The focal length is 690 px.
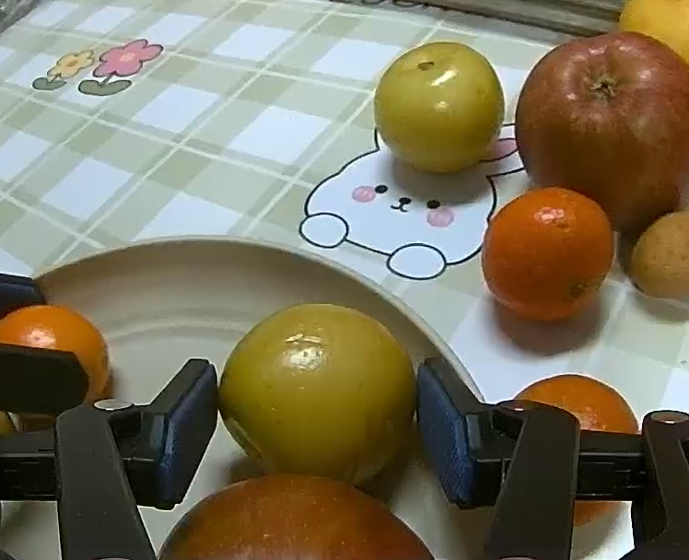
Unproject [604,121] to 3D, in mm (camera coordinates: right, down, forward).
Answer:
(77, -45, 188)

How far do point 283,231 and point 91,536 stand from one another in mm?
194

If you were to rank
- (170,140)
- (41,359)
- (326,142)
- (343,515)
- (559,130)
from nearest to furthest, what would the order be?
(343,515), (41,359), (559,130), (326,142), (170,140)

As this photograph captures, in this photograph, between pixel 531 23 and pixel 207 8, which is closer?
pixel 531 23

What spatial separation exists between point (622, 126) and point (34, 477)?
174 millimetres

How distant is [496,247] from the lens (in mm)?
196

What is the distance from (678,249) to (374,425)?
111 mm

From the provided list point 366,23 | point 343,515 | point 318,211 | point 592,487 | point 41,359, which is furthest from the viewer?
point 366,23

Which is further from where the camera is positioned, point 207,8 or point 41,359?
point 207,8

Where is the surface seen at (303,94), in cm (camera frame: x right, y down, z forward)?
(-1.9, -8.5, 30.9)

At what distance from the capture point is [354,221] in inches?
9.82

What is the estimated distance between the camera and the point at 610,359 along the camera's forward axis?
0.633 feet

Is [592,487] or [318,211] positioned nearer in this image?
[592,487]

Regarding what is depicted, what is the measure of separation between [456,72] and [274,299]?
0.10m

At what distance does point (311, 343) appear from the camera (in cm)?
14.3

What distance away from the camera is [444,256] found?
231mm

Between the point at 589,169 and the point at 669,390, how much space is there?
69 mm

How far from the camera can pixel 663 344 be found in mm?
192

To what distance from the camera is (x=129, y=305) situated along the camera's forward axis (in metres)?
0.22

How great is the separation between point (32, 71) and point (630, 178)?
35.4cm

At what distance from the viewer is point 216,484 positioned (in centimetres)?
18.0

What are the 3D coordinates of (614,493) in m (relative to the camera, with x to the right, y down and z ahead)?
(0.037, 0.030, 0.087)

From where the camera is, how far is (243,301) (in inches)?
8.45
